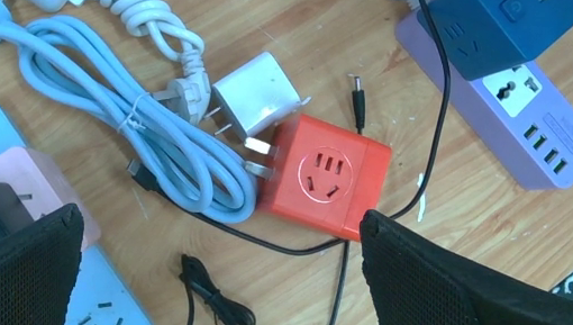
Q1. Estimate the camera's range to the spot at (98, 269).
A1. I'd say 27.0 cm.

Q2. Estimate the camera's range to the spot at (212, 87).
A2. I'd say 30.3 cm.

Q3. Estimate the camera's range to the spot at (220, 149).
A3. I'd say 28.0 cm.

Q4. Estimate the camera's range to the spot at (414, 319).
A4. I'd say 11.0 cm.

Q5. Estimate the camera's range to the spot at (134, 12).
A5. I'd say 28.7 cm.

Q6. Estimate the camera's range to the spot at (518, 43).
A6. I'd say 28.3 cm.

